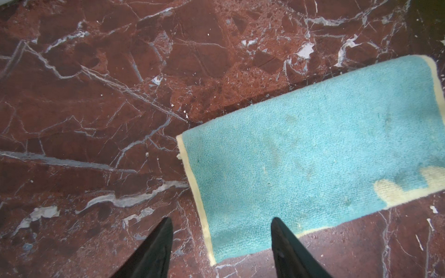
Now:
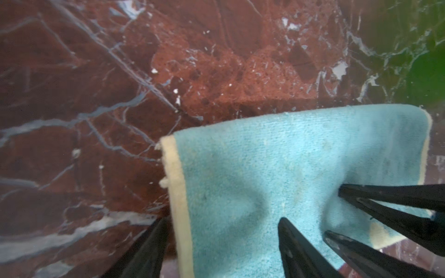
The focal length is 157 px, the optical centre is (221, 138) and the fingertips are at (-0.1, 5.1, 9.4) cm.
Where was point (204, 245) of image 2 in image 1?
[207, 192]
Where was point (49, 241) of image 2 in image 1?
[143, 197]
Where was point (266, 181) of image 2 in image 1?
[242, 151]
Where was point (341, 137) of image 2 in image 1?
[307, 109]
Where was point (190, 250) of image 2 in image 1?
[198, 194]
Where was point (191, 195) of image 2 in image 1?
[190, 160]
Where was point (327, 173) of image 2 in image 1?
[302, 140]
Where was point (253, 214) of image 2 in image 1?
[238, 174]
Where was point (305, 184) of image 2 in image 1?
[280, 151]
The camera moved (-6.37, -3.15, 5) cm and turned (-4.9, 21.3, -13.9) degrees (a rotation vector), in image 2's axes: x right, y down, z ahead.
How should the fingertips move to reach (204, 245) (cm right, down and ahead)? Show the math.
Same point in image 1: (207, 192)
Lens distortion: small
Without the rotation = (207, 192) rotated by (4.9, -21.3, 13.9) degrees = (132, 170)
Parallax in y = 170 − 245 = -75 px
Pixels from centre = 170 − 138 = 32 px
Depth = (focal length × move down − pixels from centre × move ahead) / parallax = (157 × (-3.15) − 32 × 5) / (-75) = (-494.55 − 160) / (-75) = -654.55 / (-75) = 8.7 cm
Right of the camera ≈ -1.0 cm
Down from the camera ≈ 5.6 cm
From the fingertips = (right, down, depth) − fingertips = (-1.0, 5.6, 8.7) − (-0.1, 5.1, 9.4) = (-0.9, 0.5, -0.7) cm
Between the fingers? yes
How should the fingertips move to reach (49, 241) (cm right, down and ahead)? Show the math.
Same point in image 1: (143, 197)
Lens distortion: small
Without the rotation = (143, 197) rotated by (4.9, -21.3, 13.9) degrees = (37, 164)
Parallax in y = 164 − 241 = -77 px
Pixels from centre = 164 − 138 = 26 px
Depth = (focal length × move down − pixels from centre × move ahead) / parallax = (157 × (-3.15) − 26 × 5) / (-77) = (-494.55 − 130) / (-77) = -624.55 / (-77) = 8.1 cm
Right of the camera ≈ -9.0 cm
Down from the camera ≈ 5.0 cm
From the fingertips = (right, down, depth) − fingertips = (-9.0, 5.0, 8.1) − (-0.1, 5.1, 9.4) = (-8.9, -0.1, -1.3) cm
Between the fingers? no
